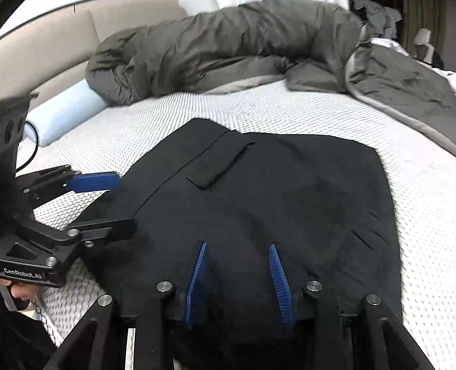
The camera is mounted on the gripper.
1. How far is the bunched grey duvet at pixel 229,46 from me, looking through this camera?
Looks like 53.7 cm.
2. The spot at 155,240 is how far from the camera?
16.5 cm, roughly.
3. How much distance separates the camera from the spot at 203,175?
I'd estimate 21.4 cm.
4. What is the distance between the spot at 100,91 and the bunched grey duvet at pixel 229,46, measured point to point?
Somewhere around 50.0 cm.
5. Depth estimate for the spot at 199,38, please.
The depth is 50.3 cm.
